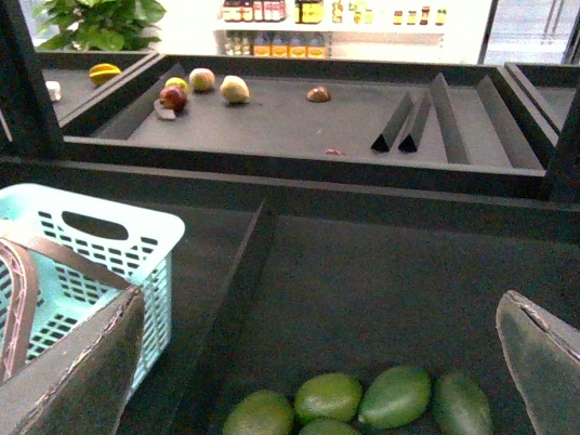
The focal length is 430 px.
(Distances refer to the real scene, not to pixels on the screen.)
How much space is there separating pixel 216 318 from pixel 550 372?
1.601 feet

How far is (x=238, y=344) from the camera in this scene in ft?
1.917

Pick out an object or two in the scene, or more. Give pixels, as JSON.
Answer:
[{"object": "basket", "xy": [102, 247]}]

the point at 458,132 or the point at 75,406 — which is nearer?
the point at 75,406

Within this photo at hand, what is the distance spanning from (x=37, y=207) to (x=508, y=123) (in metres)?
1.079

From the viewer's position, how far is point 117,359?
0.086 m

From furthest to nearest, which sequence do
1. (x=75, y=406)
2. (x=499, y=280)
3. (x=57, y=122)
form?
(x=57, y=122)
(x=499, y=280)
(x=75, y=406)

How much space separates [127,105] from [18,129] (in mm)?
447

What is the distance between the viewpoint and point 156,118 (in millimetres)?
1241

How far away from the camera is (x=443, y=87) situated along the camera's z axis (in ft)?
4.359

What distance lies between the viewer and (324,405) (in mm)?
489

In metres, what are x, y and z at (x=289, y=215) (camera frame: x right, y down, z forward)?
(-0.001, -0.003, 0.841)

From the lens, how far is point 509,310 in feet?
0.322

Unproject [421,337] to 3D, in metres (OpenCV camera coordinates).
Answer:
(0.179, 0.163, 0.593)

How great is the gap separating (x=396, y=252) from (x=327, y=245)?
0.120 metres

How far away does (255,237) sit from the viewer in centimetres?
70.8

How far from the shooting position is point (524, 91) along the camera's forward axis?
1.179m

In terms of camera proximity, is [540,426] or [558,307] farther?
[558,307]
